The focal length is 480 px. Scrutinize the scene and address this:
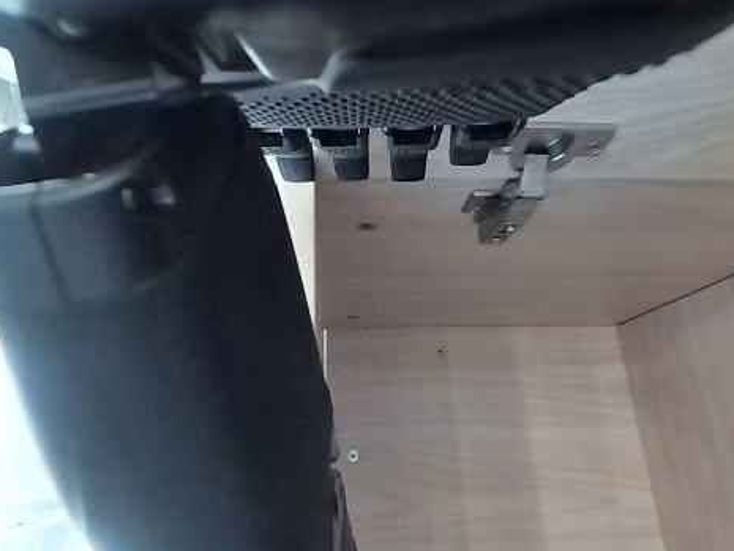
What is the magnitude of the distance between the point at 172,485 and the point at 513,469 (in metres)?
0.486

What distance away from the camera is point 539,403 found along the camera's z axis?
50.7 centimetres

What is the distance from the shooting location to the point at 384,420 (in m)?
0.475

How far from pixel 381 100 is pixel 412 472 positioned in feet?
1.484

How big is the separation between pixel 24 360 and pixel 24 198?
0.020m

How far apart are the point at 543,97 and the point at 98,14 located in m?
0.058

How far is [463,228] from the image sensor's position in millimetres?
270

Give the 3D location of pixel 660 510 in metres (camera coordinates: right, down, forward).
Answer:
(0.276, 0.221, 0.468)

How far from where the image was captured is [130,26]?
0.150 ft

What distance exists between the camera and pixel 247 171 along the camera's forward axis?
0.060 metres

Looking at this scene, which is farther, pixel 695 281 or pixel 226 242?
pixel 695 281

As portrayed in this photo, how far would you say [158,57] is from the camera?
4.8cm

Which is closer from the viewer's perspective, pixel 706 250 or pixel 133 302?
pixel 133 302

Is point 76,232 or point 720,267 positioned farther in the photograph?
point 720,267

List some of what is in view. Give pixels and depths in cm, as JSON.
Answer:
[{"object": "hinge", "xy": [515, 199], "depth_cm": 24.2}]

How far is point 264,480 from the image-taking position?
0.069 metres

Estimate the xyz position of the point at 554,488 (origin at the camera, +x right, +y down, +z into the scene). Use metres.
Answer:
(0.183, 0.207, 0.483)

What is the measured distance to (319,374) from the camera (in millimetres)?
82
